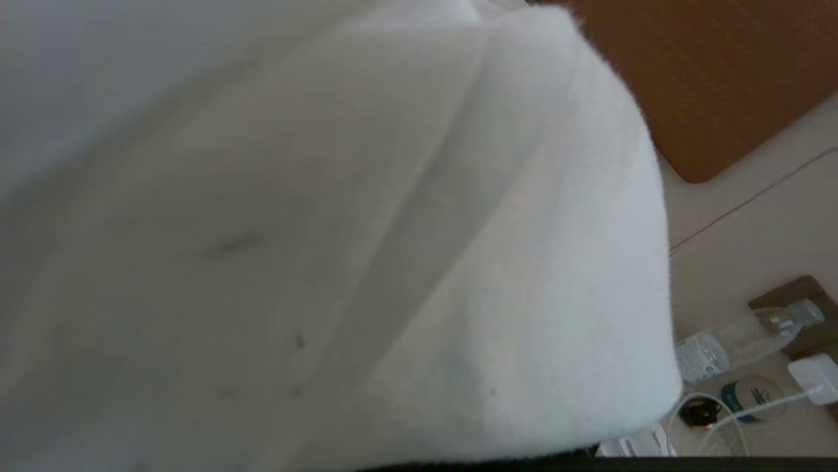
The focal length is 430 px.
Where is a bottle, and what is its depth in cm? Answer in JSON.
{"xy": [747, 338], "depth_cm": 70.7}
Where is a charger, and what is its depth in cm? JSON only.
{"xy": [812, 377], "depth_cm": 62.8}
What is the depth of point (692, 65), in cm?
71.4
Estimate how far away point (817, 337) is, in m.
0.653
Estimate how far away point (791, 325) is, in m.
0.650
